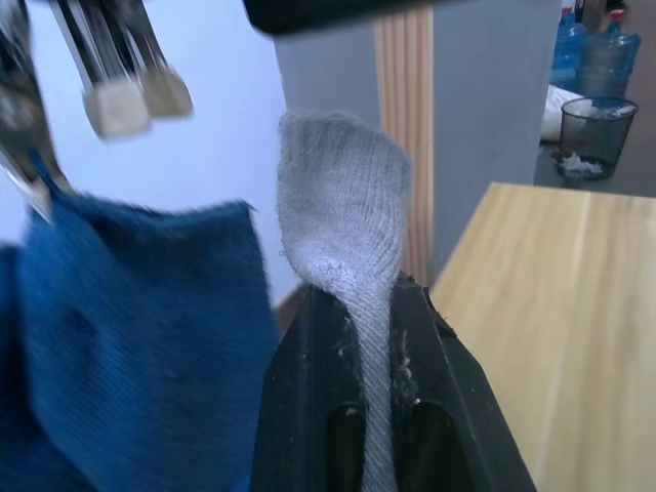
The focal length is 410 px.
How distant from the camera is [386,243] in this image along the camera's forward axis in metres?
0.084

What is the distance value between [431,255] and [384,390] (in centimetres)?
35.7

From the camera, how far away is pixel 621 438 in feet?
0.680

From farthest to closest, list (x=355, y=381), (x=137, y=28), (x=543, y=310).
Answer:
1. (x=543, y=310)
2. (x=137, y=28)
3. (x=355, y=381)

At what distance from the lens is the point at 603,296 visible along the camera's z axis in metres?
0.287

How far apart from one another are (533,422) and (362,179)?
0.200 metres

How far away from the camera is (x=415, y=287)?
79 mm

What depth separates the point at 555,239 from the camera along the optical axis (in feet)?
1.139

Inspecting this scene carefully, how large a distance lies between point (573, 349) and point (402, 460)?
0.244 metres

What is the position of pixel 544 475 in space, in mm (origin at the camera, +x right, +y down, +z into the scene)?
(107, 114, 198)

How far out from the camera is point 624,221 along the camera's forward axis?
350 mm

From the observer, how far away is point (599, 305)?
28.1cm

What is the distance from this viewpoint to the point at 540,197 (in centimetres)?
40.3

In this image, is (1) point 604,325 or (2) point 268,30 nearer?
(2) point 268,30

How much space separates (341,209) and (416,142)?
0.943 feet

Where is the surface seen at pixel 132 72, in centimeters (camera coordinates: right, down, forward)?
(-4.4, -3.9, 9.0)

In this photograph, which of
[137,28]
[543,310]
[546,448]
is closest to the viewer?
[137,28]

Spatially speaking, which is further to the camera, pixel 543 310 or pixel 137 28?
pixel 543 310

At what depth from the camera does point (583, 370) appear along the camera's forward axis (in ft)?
0.795

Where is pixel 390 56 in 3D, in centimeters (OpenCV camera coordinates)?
(5.0, -15.7, 33.2)

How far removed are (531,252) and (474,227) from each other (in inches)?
2.33

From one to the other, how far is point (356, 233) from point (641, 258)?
32.8 cm

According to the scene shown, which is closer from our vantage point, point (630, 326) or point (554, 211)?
point (630, 326)
